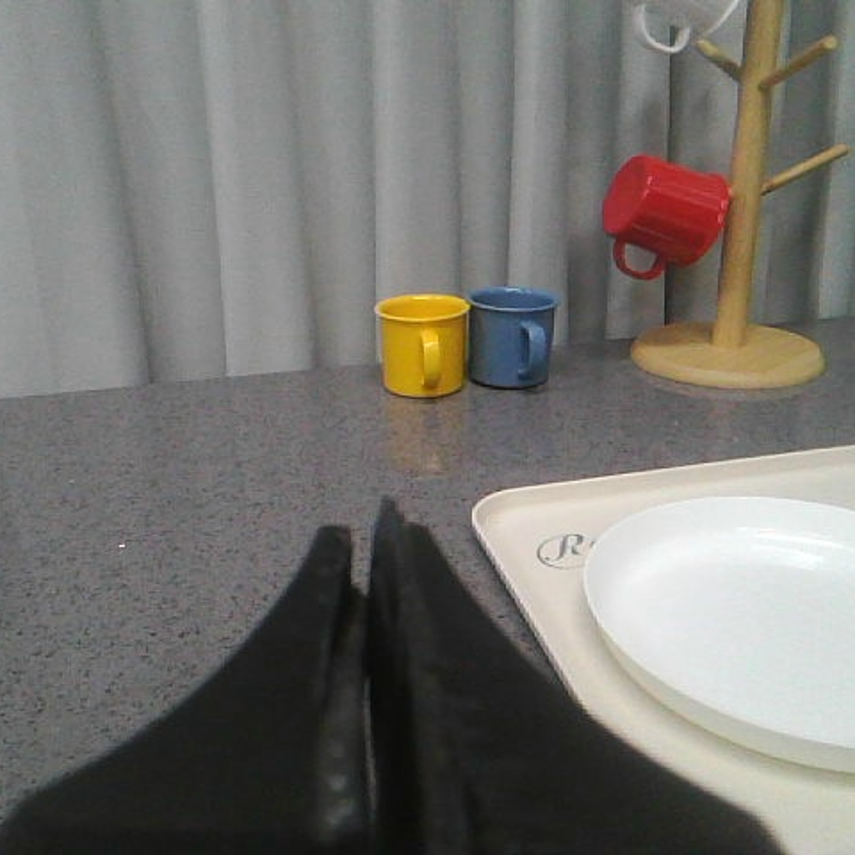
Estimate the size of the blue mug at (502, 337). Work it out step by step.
Actual size ≈ 6.7 cm
Opposite edges: (469, 337), (551, 337)
Size in pixels = 551 − 469 = 82 px
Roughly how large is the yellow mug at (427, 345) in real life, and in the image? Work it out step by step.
Actual size ≈ 6.7 cm
Opposite edges: (382, 345), (465, 345)
Size in pixels = 465 − 382 = 83 px
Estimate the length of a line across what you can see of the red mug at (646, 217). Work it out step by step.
Actual size ≈ 9.0 cm
Opposite edges: (604, 206), (716, 236)
Size in pixels = √((716 − 604)² + (236 − 206)²) = 116 px
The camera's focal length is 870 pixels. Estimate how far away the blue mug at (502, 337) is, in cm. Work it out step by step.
Distance from the camera = focal length × actual size ÷ size in pixels = 870 × 6.7 ÷ 82 = 71.1 cm
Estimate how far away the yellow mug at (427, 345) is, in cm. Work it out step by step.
Distance from the camera = focal length × actual size ÷ size in pixels = 870 × 6.7 ÷ 83 = 70.2 cm
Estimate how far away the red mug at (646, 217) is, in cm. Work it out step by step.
Distance from the camera = focal length × actual size ÷ size in pixels = 870 × 9.0 ÷ 116 = 67.5 cm
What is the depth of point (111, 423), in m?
0.67
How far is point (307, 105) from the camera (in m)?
0.72
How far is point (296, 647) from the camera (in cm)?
8.5
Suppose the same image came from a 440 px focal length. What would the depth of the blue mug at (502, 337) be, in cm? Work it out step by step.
Distance from the camera = focal length × actual size ÷ size in pixels = 440 × 6.7 ÷ 82 = 36.0 cm
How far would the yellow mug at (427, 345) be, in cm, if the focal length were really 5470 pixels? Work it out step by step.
Distance from the camera = focal length × actual size ÷ size in pixels = 5470 × 6.7 ÷ 83 = 441.6 cm
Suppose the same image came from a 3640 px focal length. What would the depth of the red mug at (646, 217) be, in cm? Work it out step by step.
Distance from the camera = focal length × actual size ÷ size in pixels = 3640 × 9.0 ÷ 116 = 282.4 cm
